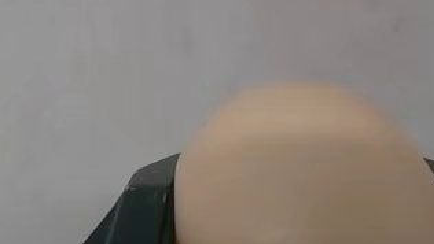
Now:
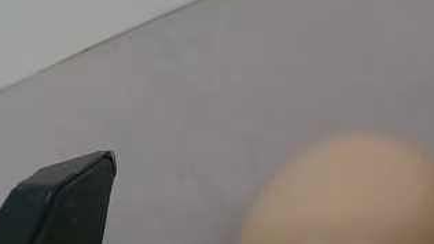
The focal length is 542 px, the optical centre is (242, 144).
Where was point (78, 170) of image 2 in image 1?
on the gripper
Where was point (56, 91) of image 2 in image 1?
out of view
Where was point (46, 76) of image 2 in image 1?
out of view
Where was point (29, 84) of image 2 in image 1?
out of view
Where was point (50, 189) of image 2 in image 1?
on the gripper
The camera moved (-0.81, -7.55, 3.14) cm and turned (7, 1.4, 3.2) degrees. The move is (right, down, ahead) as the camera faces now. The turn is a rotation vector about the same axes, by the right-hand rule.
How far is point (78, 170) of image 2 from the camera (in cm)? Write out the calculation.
In image 1: it moves with the camera, so can't triangulate
Depth by eye ~ 8.7 cm
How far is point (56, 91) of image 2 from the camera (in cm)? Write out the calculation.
In image 1: out of view, so can't triangulate
Depth by eye ~ 15.7 cm
